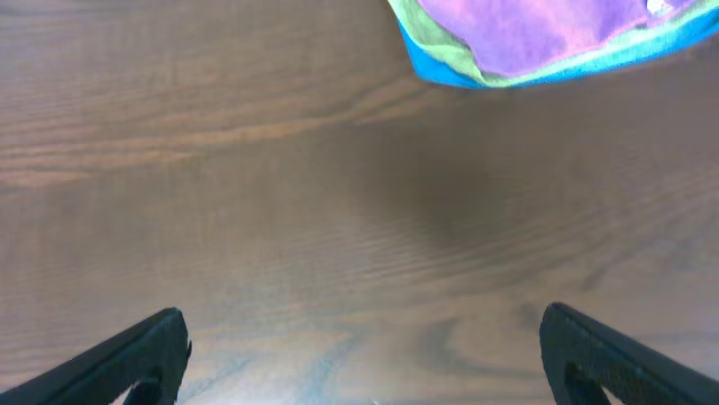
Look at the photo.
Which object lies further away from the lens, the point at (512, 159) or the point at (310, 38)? The point at (310, 38)
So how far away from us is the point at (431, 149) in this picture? 12.7 in
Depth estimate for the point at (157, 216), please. 12.5 in
